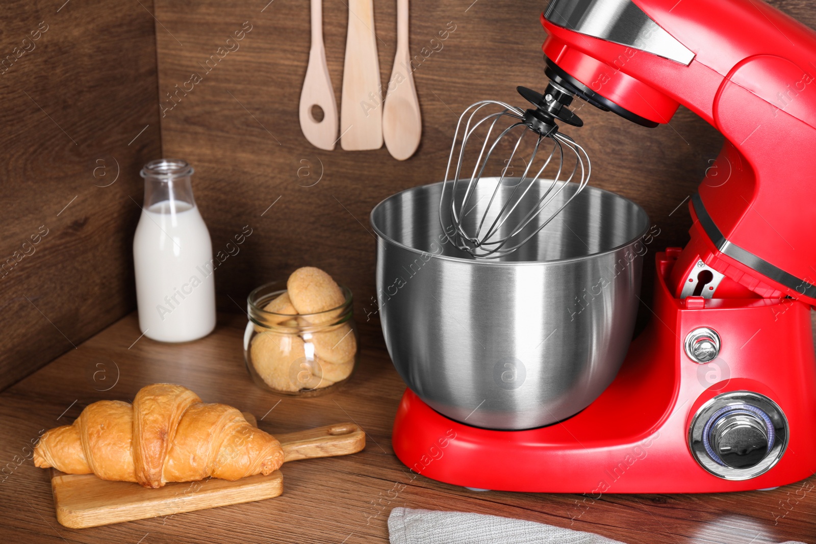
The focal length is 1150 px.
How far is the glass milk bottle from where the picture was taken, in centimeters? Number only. 103.1
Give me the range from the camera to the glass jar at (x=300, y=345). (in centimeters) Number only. 95.9
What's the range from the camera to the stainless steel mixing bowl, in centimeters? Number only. 77.7
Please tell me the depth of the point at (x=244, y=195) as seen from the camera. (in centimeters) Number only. 109.9
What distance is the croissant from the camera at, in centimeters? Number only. 82.6
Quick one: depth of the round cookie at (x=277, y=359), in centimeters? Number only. 95.8
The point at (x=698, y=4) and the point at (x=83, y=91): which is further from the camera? point at (x=83, y=91)
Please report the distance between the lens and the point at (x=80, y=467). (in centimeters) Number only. 84.0
